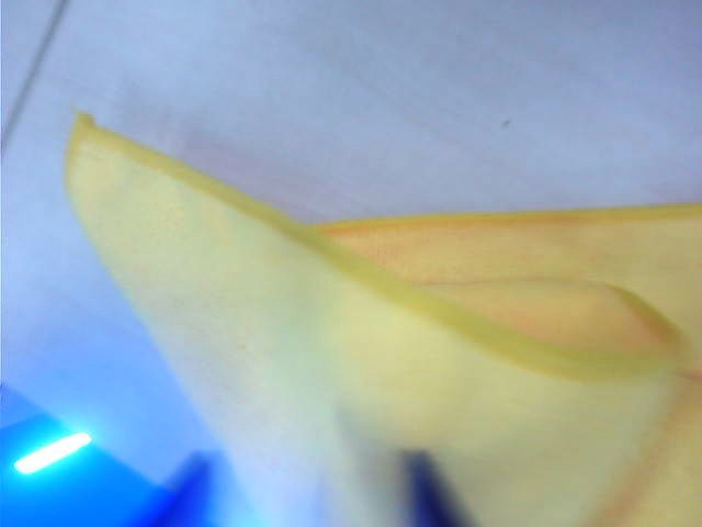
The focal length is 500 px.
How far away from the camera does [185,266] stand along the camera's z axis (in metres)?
0.185

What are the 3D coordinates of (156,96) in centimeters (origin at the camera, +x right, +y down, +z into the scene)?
(-7.4, -6.1, 18.4)

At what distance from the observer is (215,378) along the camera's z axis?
0.190 metres

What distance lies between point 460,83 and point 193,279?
117 mm

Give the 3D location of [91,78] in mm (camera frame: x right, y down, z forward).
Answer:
(-99, -68, 187)

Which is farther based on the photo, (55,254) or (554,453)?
(55,254)

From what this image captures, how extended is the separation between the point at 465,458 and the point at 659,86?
0.454ft

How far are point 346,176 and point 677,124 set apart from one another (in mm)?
108

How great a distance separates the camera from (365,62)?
171 millimetres

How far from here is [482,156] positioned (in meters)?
0.169

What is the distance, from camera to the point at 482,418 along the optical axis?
0.171m

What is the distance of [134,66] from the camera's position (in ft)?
0.604

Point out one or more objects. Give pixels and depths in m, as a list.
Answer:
- rag (362, 362): 0.180 m

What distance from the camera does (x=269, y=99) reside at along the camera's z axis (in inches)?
7.00

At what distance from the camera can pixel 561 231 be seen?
16.6 cm

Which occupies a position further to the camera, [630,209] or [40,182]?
[40,182]

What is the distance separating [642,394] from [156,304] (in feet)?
0.559
